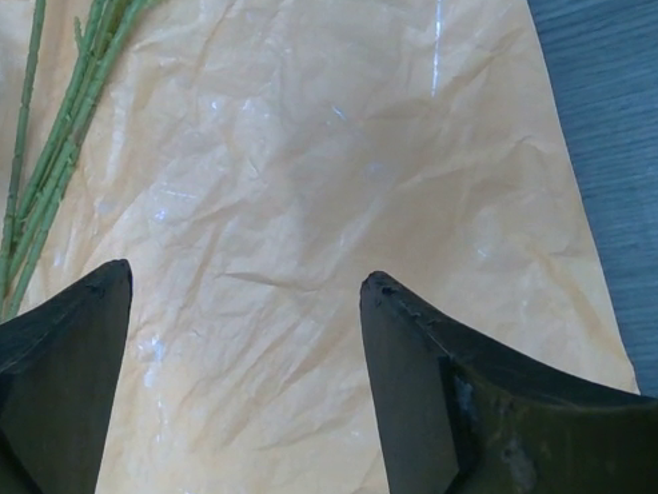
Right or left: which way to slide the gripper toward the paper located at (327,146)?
Right
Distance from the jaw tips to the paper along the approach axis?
10.0cm
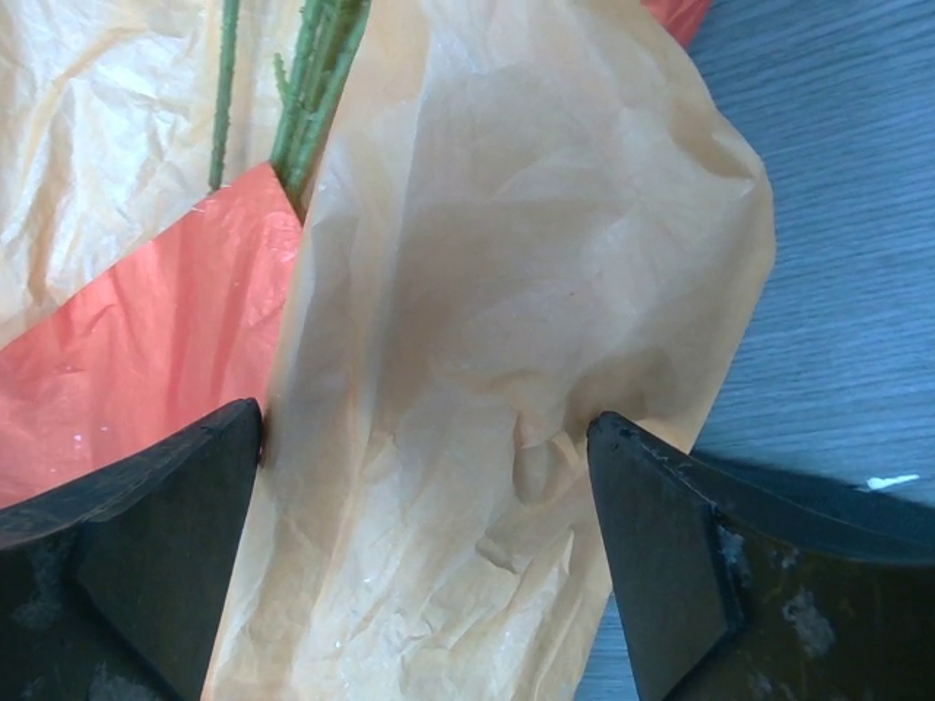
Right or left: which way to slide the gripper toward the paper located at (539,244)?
Right
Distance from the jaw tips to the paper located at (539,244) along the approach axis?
2.4cm
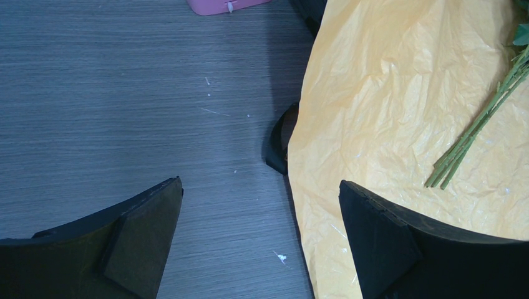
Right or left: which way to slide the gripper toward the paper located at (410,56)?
Right
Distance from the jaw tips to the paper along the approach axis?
23.3cm
